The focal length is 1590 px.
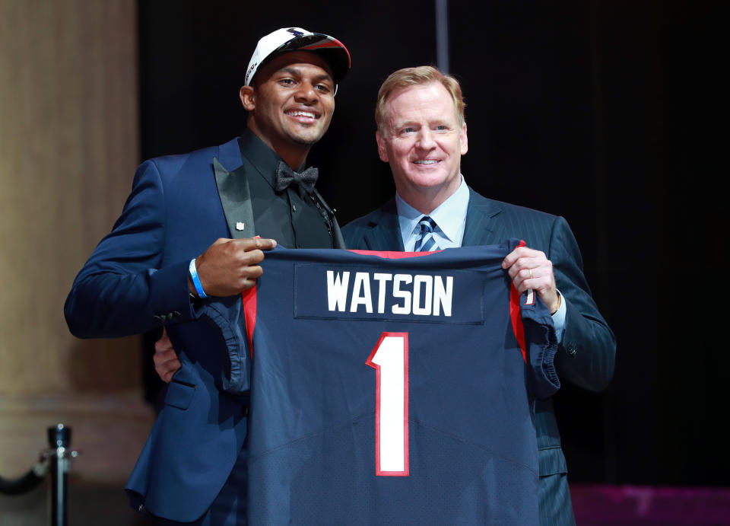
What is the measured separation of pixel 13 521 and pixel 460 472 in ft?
16.6

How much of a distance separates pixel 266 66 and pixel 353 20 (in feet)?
12.6

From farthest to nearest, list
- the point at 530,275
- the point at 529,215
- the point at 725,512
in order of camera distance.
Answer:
the point at 725,512
the point at 529,215
the point at 530,275

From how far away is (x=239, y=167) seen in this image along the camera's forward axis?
15.2ft

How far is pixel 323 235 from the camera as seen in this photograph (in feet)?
16.4

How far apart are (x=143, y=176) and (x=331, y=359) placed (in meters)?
0.77

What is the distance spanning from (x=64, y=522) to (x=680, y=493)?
3674 millimetres

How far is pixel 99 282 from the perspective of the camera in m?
4.18

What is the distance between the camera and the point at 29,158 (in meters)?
9.22

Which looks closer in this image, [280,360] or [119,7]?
[280,360]

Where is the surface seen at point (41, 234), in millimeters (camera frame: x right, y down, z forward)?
(-1866, -167, 9172)

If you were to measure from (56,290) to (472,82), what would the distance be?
2660mm

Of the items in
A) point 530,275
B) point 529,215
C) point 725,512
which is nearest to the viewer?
point 530,275

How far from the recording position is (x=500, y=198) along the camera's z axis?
28.3 ft

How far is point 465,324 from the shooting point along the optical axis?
4.23 meters

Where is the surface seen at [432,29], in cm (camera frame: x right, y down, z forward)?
(37, -128, 870)

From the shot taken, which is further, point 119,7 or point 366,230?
point 119,7

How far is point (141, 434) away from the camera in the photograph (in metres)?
8.91

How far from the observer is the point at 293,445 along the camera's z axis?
4.08 meters

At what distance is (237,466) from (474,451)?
62cm

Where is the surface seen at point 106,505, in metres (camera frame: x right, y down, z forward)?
(-1.43, 1.34, 8.78)

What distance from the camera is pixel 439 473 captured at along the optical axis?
163 inches

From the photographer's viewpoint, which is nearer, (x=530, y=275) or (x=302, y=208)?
(x=530, y=275)
